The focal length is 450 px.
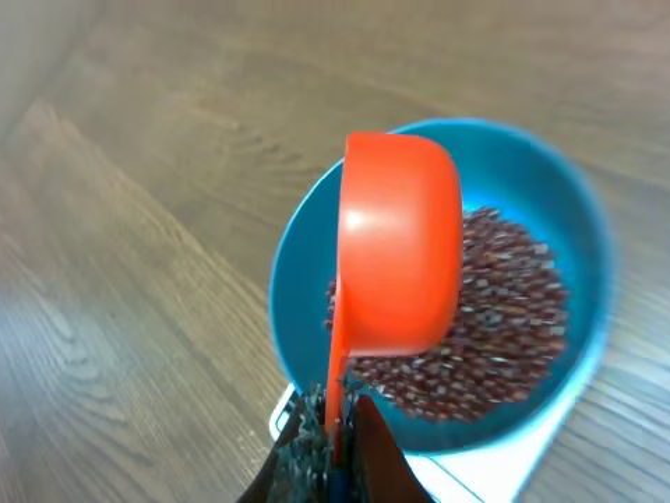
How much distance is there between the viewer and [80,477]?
403 mm

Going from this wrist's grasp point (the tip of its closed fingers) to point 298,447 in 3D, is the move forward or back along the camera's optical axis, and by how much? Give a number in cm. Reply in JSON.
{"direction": "back", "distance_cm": 2.7}

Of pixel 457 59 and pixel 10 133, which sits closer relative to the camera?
pixel 457 59

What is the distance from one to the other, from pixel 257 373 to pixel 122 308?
18.9 centimetres

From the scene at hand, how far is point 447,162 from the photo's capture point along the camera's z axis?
0.369 ft

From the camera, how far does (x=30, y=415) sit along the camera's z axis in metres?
0.465

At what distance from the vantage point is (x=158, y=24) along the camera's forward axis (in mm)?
658

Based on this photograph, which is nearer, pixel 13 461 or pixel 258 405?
pixel 258 405

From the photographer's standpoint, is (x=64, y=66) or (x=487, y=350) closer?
(x=487, y=350)

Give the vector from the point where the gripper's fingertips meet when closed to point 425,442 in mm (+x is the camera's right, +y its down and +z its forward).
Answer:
(38, 52, 109)

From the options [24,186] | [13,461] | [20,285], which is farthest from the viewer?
[24,186]

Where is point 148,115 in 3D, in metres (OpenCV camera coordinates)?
(-0.234, -0.171, 0.575)

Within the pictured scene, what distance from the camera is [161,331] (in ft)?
1.390

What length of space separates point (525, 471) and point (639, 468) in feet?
0.192

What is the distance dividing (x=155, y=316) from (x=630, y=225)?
1.297 feet

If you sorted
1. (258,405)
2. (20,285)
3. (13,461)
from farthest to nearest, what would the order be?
(20,285)
(13,461)
(258,405)

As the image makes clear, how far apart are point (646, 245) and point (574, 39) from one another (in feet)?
0.576

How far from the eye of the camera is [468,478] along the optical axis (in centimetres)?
24.5

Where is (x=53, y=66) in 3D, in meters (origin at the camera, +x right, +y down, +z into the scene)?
(-0.464, -0.306, 0.756)

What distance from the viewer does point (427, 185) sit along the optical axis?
0.104 meters

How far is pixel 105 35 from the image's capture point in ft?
2.385

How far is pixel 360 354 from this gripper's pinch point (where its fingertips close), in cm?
2.4

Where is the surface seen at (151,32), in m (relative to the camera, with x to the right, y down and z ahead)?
(-0.265, -0.317, 0.659)

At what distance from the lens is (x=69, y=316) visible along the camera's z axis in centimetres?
49.6

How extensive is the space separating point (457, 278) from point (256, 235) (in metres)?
0.323

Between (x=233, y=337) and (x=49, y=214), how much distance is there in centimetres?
37.5

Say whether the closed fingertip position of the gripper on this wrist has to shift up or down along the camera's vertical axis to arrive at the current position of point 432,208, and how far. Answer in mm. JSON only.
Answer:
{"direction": "up", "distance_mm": 44}
